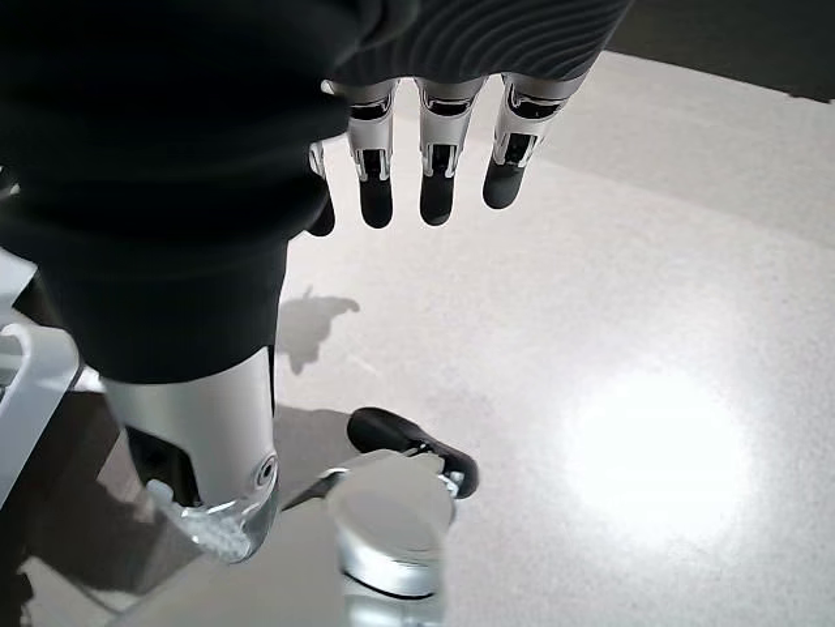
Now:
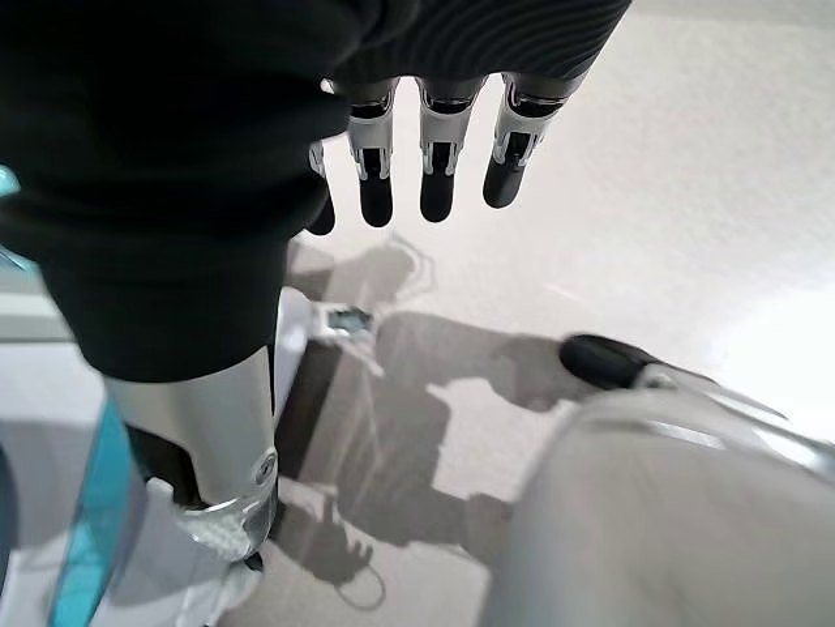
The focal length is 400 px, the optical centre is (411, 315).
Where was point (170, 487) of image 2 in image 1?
on the gripper
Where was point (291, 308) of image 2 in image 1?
[52, 355]
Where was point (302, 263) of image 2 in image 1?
hidden
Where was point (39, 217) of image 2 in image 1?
on the gripper
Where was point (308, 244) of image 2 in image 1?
hidden
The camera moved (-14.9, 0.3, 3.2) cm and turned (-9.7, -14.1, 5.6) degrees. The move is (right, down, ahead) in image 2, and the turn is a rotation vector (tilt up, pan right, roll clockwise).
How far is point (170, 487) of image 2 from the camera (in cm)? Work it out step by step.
Same point in image 1: it moves with the camera, so can't triangulate
Estimated depth ≈ 6.9 cm
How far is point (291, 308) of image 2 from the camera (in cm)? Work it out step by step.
Same point in image 1: (52, 355)
Lens distortion: small
Without the rotation = (52, 355) rotated by (9.7, 14.1, -5.6) degrees = (203, 311)
Disparity in x = 203 − 291 = -88 px
Pixels from centre = 203 − 411 = -208 px
Depth = (focal length × move right − pixels from centre × move ahead) / disparity = (400 × (-14.9) − (-208) × 3.2) / (-88) = (-5960 − (-665.6)) / (-88) = -5294.4 / (-88) = 60.2 cm
